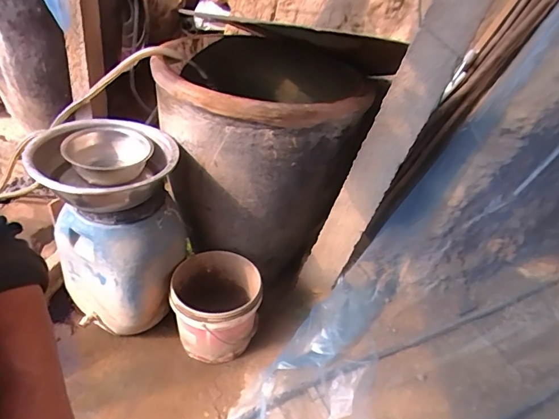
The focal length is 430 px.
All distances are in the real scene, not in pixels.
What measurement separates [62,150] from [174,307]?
1.999ft

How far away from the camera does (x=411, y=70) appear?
1.207 metres

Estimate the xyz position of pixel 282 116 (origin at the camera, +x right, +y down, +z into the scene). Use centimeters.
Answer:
(0.8, -27.7, 127.1)

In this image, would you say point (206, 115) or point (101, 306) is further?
point (101, 306)

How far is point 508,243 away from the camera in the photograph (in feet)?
5.536

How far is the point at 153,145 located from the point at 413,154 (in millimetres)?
1012

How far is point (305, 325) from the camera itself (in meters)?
1.518

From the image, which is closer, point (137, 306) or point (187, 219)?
point (137, 306)

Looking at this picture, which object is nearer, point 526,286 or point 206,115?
point 206,115

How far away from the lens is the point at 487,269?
1.862 metres

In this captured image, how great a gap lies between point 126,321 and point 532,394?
1.386 meters

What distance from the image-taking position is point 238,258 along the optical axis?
63.15 inches

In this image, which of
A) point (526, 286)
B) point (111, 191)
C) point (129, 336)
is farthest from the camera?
point (526, 286)

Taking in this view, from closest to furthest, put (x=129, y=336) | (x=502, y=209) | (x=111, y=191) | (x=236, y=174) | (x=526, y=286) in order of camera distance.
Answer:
1. (x=502, y=209)
2. (x=111, y=191)
3. (x=236, y=174)
4. (x=129, y=336)
5. (x=526, y=286)

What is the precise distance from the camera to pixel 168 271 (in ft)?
4.742

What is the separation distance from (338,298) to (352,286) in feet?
0.374

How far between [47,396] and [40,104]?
83.36 inches

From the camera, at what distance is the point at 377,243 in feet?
4.832

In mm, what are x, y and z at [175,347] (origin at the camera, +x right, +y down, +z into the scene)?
(-388, 513, 1586)

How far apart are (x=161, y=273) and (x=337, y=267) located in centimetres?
66.3

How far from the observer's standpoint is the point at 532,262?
1.821 metres

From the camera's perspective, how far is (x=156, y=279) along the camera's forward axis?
1400 millimetres

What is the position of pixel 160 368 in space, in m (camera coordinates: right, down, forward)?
(-0.427, 0.569, 1.527)
